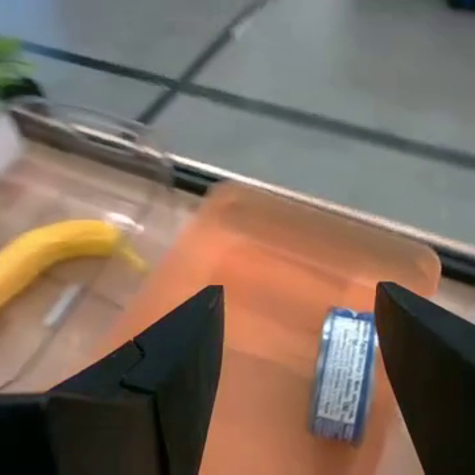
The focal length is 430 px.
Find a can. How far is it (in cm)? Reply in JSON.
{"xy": [342, 388], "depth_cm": 24.2}
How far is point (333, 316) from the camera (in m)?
0.270
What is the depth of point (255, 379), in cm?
32.7
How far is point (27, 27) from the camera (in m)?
2.360
